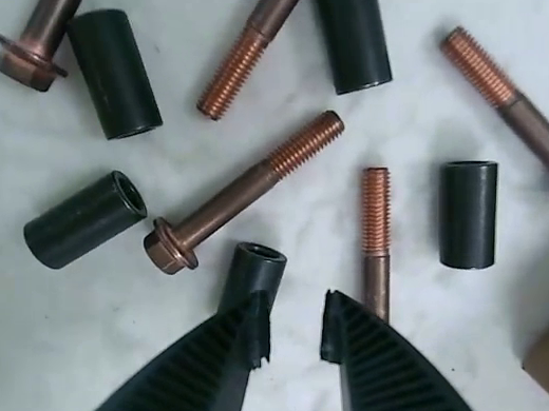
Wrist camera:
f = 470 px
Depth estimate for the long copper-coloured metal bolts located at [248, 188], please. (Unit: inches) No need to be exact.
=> about 6 in
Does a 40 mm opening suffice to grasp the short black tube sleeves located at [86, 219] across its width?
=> yes
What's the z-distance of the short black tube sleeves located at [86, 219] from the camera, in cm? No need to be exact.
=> about 14 cm
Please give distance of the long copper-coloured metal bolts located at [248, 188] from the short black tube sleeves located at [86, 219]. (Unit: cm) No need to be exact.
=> about 5 cm
